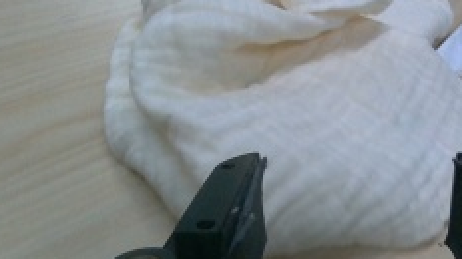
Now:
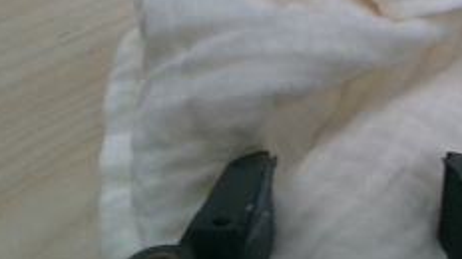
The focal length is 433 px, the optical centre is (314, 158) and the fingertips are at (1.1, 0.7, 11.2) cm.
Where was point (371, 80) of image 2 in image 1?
[285, 55]
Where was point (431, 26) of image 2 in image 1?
[317, 19]
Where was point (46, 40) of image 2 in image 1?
[52, 18]
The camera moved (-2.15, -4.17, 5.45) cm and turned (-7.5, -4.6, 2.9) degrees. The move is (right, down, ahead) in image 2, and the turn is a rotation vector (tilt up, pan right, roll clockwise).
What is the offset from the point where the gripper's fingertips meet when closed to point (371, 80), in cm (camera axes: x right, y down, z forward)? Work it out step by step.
Match in image 1: (285, 55)
Lens distortion: small
Without the rotation = (285, 55) rotated by (7.5, 4.6, -2.9) degrees = (313, -6)
Disparity in y = -6 - 80 = -86 px
Pixels from centre = -6 - 158 = -164 px
Depth = (focal length × move down - pixels from centre × move ahead) / disparity = (433 × (-4.17) - (-164) × 5.45) / (-86) = (-1805.61 - (-893.8)) / (-86) = -911.81 / (-86) = 10.6 cm
Right of the camera = (x - centre x) × depth / focal length = (371 - 314) × 10.6 / 433 = 1.4 cm
Down from the camera = (y - centre y) × depth / focal length = (80 - 158) × 10.6 / 433 = -1.9 cm
Offset = (right, down, depth) - fingertips = (1.4, -1.9, 10.6) - (1.1, 0.7, 11.2) = (0.3, -2.6, -0.6) cm
Would closing now pinch that exact spot? no
